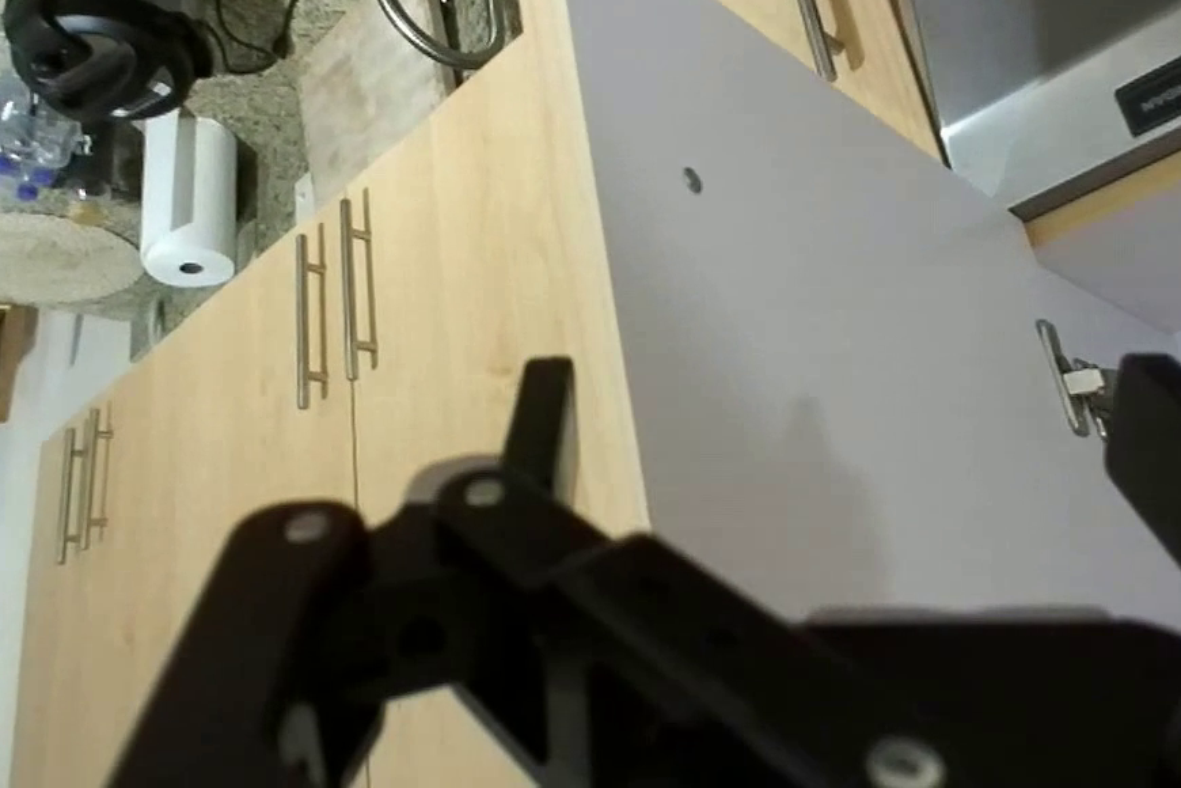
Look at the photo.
**Give me a length estimate for the paper roll at x=183, y=233. Measure in meters.**
About 0.3 m, I think.

**Tell which is farther away: the silver bar handle at x=310, y=375 or the paper roll at x=183, y=233.**
The paper roll is the more distant one.

